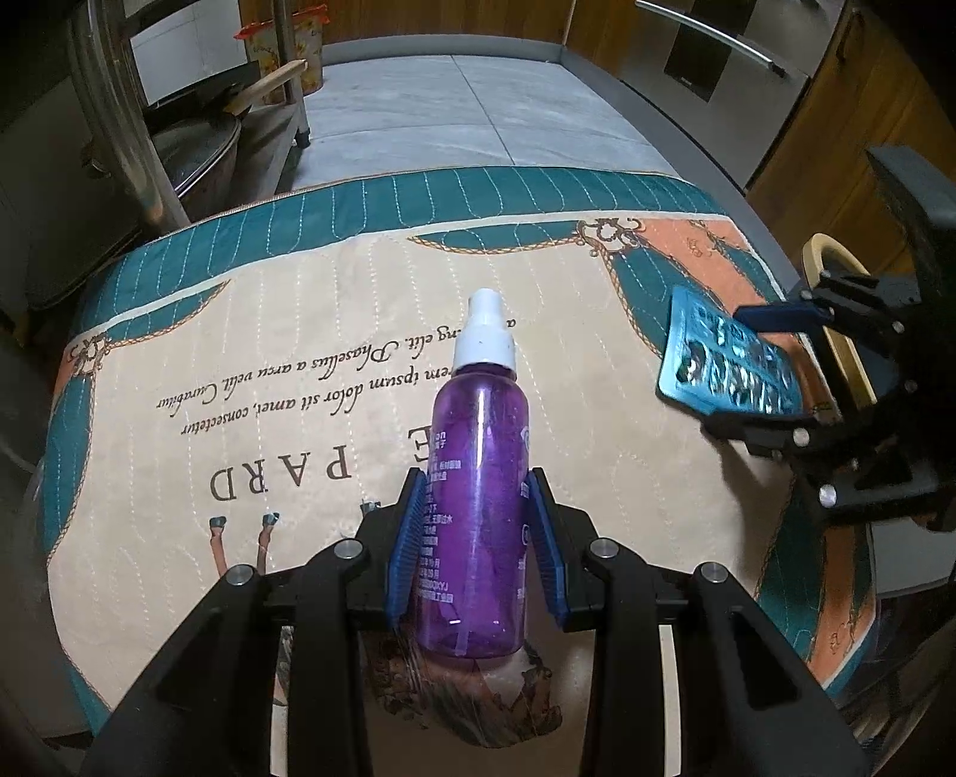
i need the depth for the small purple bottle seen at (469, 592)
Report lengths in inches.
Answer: Close to 3.6 in.
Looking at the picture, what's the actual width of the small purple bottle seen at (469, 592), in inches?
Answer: Roughly 1.2 in.
